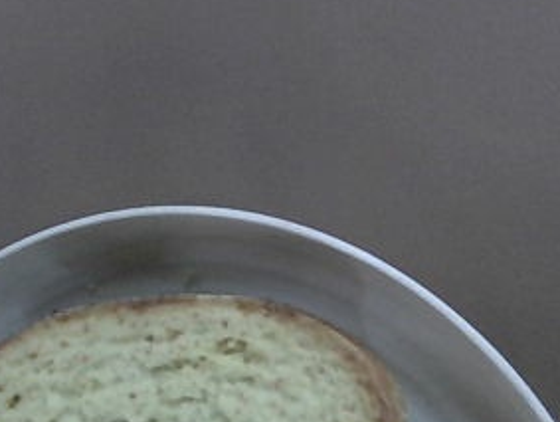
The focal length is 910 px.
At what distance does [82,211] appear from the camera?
9.87 inches

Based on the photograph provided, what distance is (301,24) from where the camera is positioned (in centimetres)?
24.2

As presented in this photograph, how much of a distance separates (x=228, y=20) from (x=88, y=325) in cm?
9.2

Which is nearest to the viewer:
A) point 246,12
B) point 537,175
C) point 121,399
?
point 121,399

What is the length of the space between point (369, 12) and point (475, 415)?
105 mm

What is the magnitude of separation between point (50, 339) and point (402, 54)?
112 millimetres

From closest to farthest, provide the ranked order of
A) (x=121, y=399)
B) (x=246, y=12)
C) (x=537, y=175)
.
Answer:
(x=121, y=399) → (x=537, y=175) → (x=246, y=12)

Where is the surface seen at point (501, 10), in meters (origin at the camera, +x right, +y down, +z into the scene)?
(0.055, -0.050, 0.229)

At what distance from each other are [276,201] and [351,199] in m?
0.020

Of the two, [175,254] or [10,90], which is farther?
[10,90]

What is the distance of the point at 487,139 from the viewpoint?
0.740ft

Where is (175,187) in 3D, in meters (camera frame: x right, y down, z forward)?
(-0.028, -0.006, 0.245)

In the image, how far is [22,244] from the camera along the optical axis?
0.224 meters

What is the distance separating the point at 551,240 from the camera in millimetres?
218

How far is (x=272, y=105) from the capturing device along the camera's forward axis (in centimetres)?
24.1

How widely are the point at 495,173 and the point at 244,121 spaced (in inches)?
2.61

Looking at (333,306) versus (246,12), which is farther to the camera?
(246,12)

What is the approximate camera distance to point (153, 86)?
251 mm

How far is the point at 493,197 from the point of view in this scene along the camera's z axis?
0.732 feet

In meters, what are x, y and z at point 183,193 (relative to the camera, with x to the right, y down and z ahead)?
(-0.026, -0.005, 0.244)

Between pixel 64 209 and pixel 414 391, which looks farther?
pixel 64 209

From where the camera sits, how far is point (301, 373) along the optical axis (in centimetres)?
20.0
